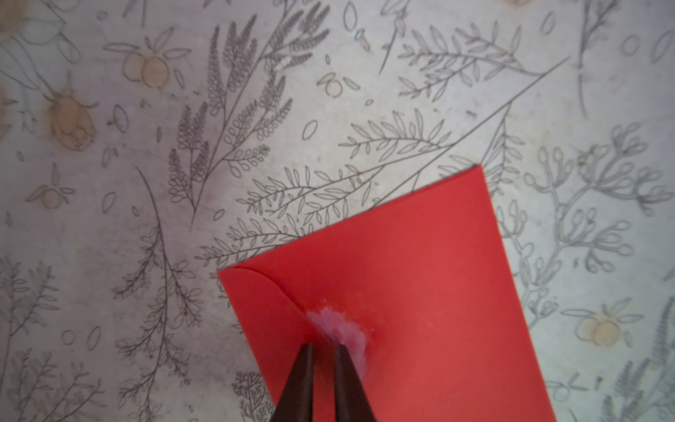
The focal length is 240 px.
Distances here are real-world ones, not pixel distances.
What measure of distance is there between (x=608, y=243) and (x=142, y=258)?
0.180m

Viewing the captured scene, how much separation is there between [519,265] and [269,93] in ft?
0.369

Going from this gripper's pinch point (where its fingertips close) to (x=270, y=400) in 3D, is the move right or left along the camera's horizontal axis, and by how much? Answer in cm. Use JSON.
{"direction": "left", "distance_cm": 2.5}

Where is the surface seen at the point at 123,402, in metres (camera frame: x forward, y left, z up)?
(0.101, 0.088, -0.074)

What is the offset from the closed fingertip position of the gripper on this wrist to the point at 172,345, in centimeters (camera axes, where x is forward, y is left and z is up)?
(0.2, 6.5, 0.2)

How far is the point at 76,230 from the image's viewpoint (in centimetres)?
9.2

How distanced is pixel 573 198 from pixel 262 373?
0.137 metres

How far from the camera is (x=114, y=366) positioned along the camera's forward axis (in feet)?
0.325

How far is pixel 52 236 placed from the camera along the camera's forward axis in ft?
0.304

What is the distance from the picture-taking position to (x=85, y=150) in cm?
8.8

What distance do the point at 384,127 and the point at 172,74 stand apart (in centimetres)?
7.9

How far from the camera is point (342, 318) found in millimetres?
94

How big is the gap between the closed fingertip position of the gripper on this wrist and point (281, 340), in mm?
20

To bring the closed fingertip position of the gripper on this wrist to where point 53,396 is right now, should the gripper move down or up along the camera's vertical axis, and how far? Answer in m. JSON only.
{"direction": "down", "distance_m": 0.021}

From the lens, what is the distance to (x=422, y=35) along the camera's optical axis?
0.082 meters

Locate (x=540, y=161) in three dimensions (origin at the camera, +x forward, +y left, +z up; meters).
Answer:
(0.086, -0.078, 0.020)

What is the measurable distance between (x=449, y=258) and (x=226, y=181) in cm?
8.9

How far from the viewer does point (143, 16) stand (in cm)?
8.2

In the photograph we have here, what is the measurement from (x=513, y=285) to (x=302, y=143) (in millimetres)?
96

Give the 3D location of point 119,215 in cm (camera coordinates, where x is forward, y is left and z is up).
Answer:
(9.1, 8.1, 0.2)

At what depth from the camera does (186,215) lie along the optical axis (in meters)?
0.091

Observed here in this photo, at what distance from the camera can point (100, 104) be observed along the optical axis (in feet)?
0.283
